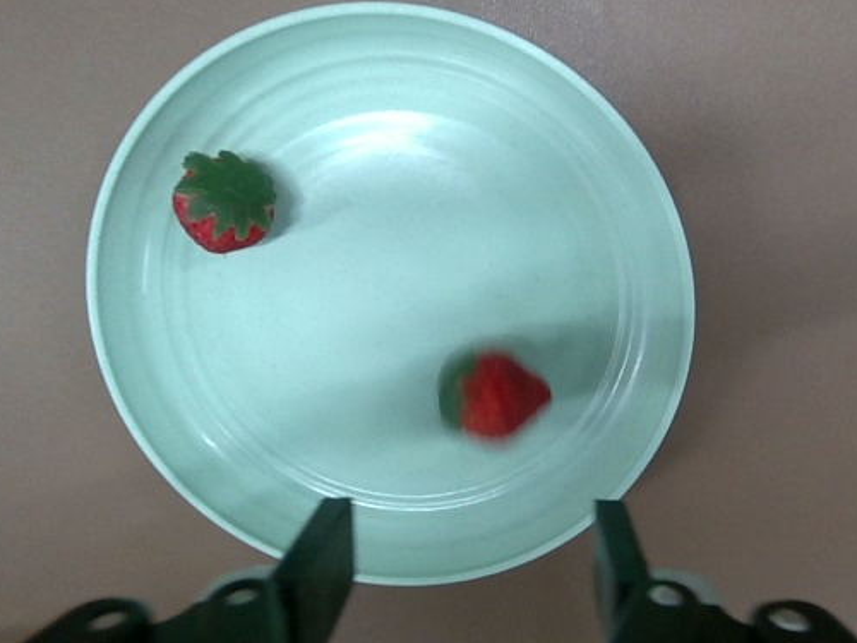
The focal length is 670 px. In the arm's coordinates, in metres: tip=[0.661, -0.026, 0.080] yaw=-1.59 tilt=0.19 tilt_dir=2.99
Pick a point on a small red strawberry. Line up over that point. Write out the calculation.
Small red strawberry: pixel (225, 196)
Going straight down, the gripper lands at: (487, 421)
Gap right in the image: about -0.080 m
Gap up in the image: about 0.075 m
Image right, in the arm's axes = (cos(yaw), sin(yaw)) = (cos(-1.59), sin(-1.59)) = (-0.019, -1.000)
Image up, in the arm's axes = (-sin(yaw), cos(yaw)) = (1.000, -0.019)
Move = gap right * image right + gap up * image up = -0.080 * (-0.019, -1.000) + 0.075 * (1.000, -0.019) = (0.077, 0.079) m
Target = tip + move = (0.661, -0.026) + (0.077, 0.079) = (0.738, 0.053) m
Distance to move = sqrt(0.077^2 + 0.079^2) = 0.110 m
Lined up to begin with (within 0.02 m)? 0.110 >= 0.02, so no
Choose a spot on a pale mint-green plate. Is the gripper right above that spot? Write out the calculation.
Pale mint-green plate: pixel (468, 203)
Going straight down, the gripper lands at: (487, 421)
Gap right in the image: about -0.006 m
Gap up in the image: about 0.069 m
Image right, in the arm's axes = (cos(yaw), sin(yaw)) = (cos(-1.59), sin(-1.59)) = (-0.019, -1.000)
Image up, in the arm's axes = (-sin(yaw), cos(yaw)) = (1.000, -0.019)
Move = gap right * image right + gap up * image up = -0.006 * (-0.019, -1.000) + 0.069 * (1.000, -0.019) = (0.069, 0.005) m
Target = tip + move = (0.661, -0.026) + (0.069, 0.005) = (0.730, -0.021) m
Distance to move = sqrt(0.069^2 + 0.005^2) = 0.069 m
Lined up (within 0.02 m)? 0.069 >= 0.02, so no
